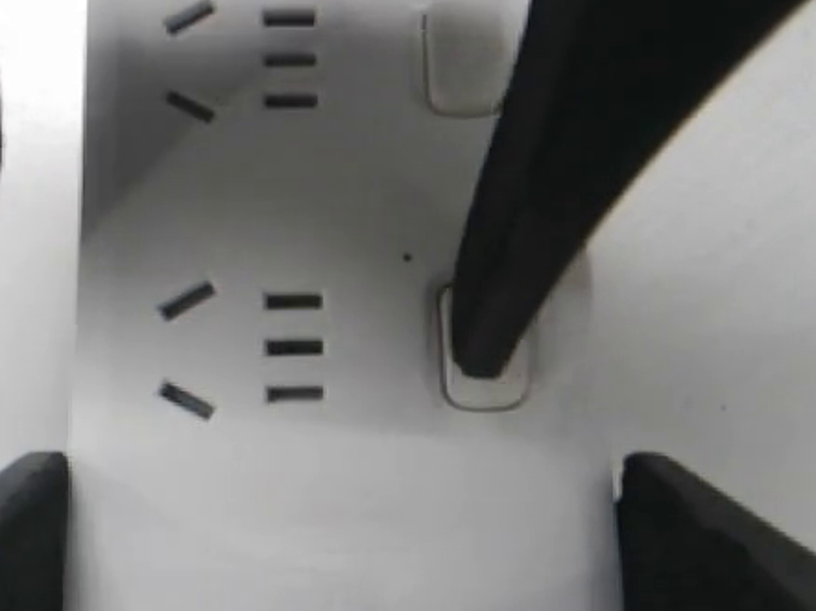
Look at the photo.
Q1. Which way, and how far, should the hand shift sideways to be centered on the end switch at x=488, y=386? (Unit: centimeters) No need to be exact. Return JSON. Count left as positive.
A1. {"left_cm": -2}

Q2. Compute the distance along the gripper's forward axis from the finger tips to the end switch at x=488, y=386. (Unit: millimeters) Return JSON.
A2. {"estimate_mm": 7}

